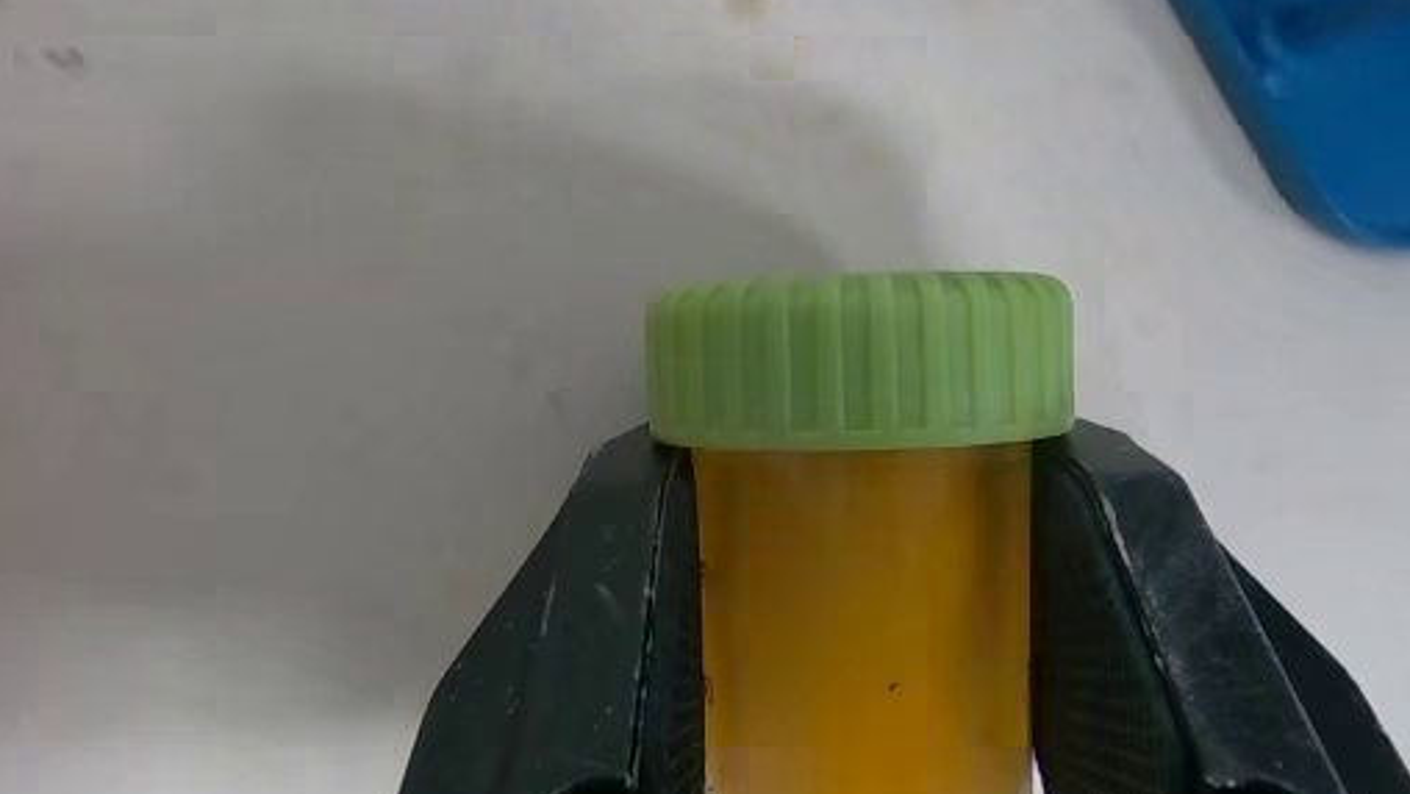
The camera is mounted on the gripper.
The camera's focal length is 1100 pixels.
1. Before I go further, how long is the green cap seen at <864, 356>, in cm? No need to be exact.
I'd guess 3 cm.
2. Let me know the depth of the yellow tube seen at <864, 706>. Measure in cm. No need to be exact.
Roughly 8 cm from the viewpoint.
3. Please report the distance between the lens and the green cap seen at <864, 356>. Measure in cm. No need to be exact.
I'd estimate 8 cm.
